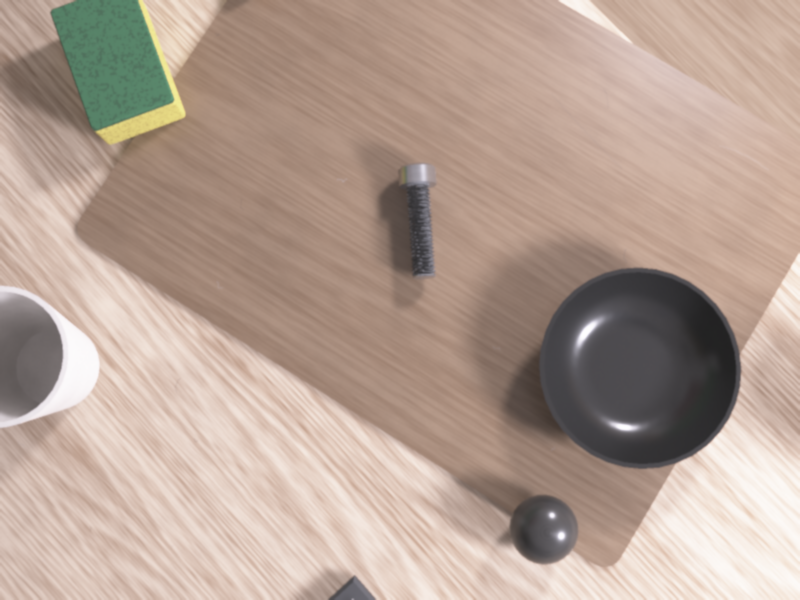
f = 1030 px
How far away does the sponge at (117,67) sit from the point where this was shot (cm)? Answer in JSON. -> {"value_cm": 66.4}
In the actual world, the sponge at (117,67) is how far from the ball at (543,529) (cm)? Answer in JSON. -> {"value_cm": 39.6}
Not the pixel distance, the real one: how far is the bolt at (419,215) from the bowl at (640,368) (cm)? Answer in JSON. -> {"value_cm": 17.5}
Estimate how far from the lens the bowl at (640,368) is. (Unit: cm) Answer in JSON. -> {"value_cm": 67.0}
Taking 40 centimeters as the threshold, is the ball at (543,529) beyond it from the camera? Answer in JSON. -> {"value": true}
